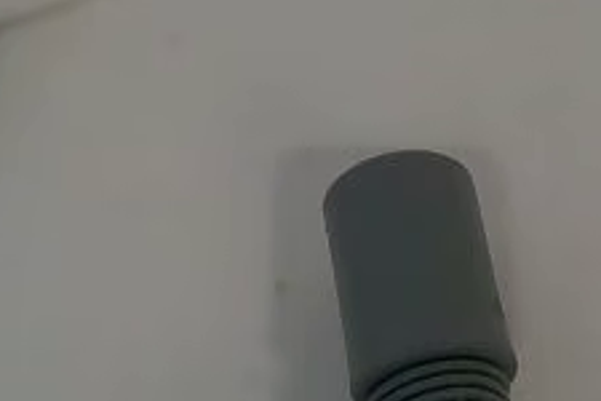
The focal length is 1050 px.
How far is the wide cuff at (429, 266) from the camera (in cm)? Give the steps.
True size ≈ 2.7 cm
Endpoints: (334, 287), (491, 253)
Apparent size = √((491 − 334)² + (287 − 253)²) = 161 px
Distance = focal length × true size ÷ apparent size = 1050 × 2.7 ÷ 161 = 17.6 cm
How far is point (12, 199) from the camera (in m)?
0.21
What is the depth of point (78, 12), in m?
0.23
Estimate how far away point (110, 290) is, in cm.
20.3
